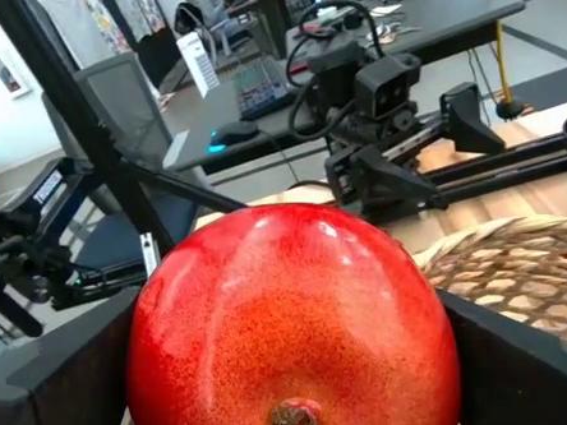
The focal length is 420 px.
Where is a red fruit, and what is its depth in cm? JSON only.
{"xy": [295, 359], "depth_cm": 7.5}
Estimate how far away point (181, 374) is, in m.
0.076
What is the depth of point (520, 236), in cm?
21.5
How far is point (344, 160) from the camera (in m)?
0.417
